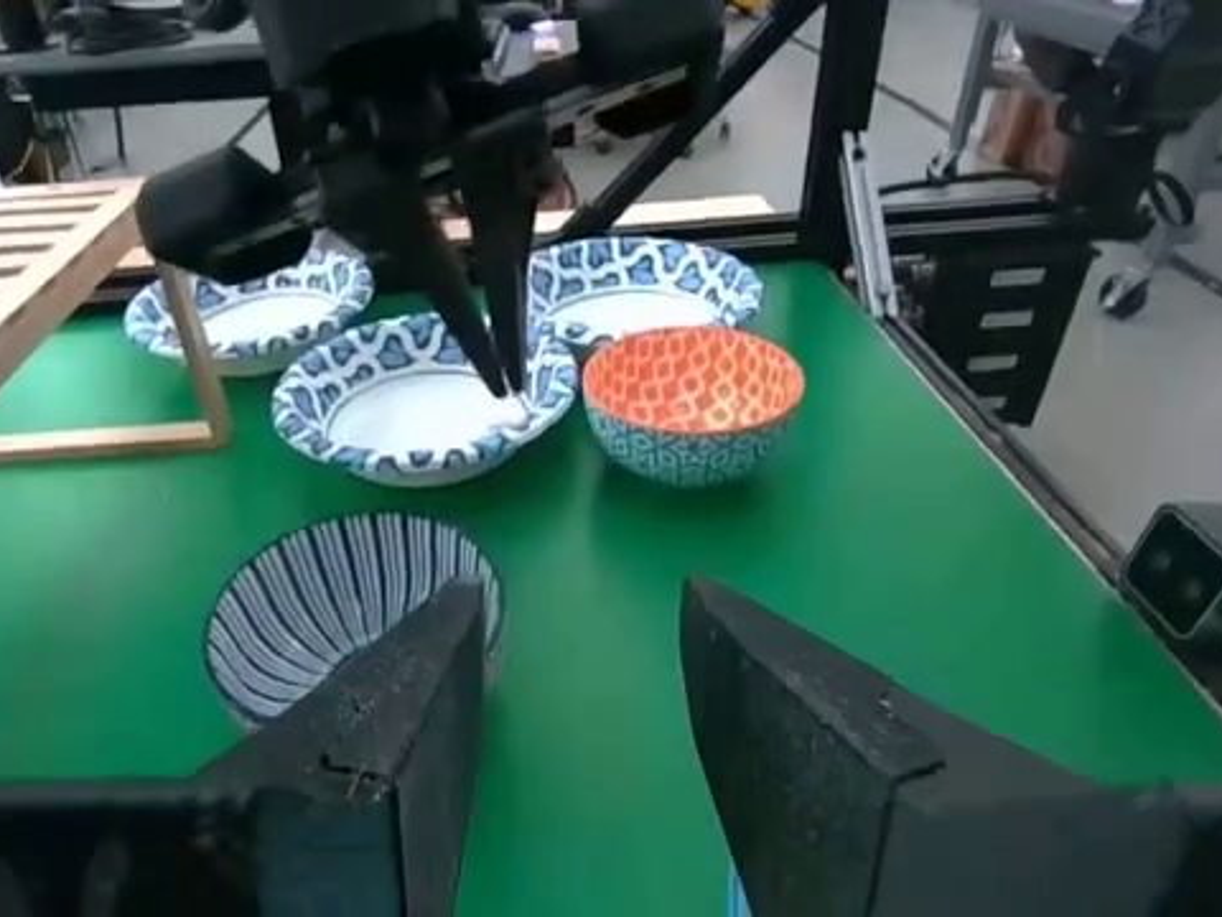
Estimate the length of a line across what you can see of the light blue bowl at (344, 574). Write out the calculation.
Real size ≈ 11.7 cm
Opposite edges: (207, 647), (492, 567)
Size in the image = sqrt((492 - 207)^2 + (647 - 567)^2) = 296 px
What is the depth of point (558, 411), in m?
0.463
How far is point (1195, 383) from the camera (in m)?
2.066
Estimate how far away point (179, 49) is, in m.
1.010
